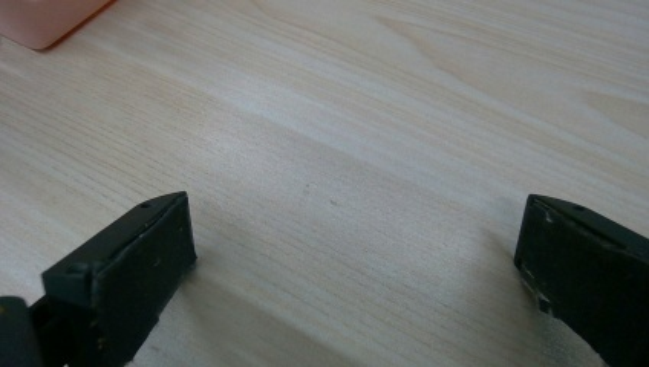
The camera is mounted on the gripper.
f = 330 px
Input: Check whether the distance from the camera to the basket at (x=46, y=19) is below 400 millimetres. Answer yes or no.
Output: yes
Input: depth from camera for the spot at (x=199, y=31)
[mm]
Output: 177
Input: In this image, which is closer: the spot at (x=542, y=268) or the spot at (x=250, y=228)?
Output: spot at (x=542, y=268)
